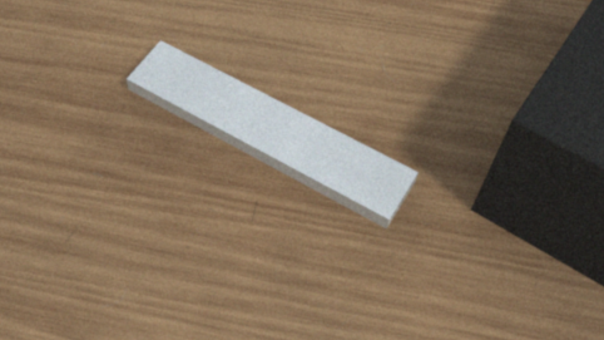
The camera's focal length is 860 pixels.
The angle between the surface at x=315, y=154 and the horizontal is 0°.
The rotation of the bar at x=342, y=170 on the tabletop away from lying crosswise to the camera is 31°.
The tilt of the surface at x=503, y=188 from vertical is 0°.
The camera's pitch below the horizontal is 59°.
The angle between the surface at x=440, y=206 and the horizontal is 0°.
